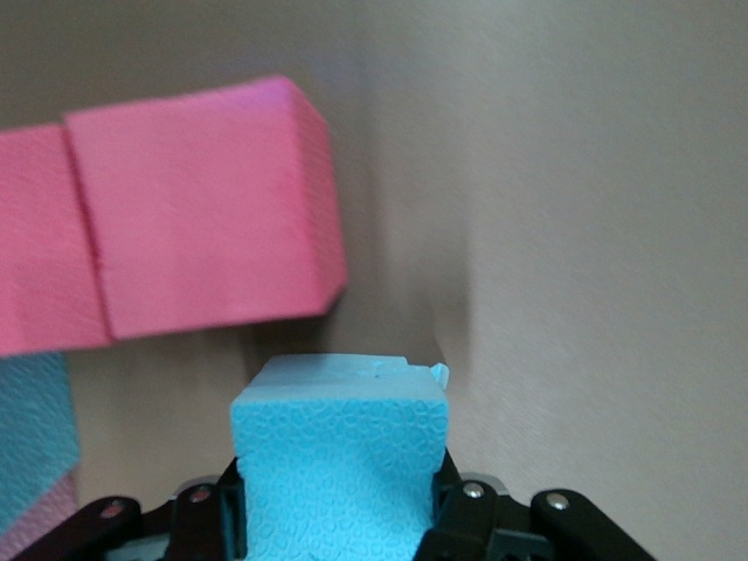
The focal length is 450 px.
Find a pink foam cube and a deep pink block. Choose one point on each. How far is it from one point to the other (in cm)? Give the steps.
Pink foam cube: pixel (59, 503), depth ≈ 19.4 cm
Deep pink block: pixel (208, 187), depth ≈ 11.8 cm
Difference in the image plane ≈ 15.2 cm
Depth difference = 19.4 - 11.8 = 7.6 cm
Total distance = √(difference in the image plane² + depth difference²) = √(15.2² + 7.6²) = 17.0 cm
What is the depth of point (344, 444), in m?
0.123
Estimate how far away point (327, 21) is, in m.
0.165
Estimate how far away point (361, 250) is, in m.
0.176
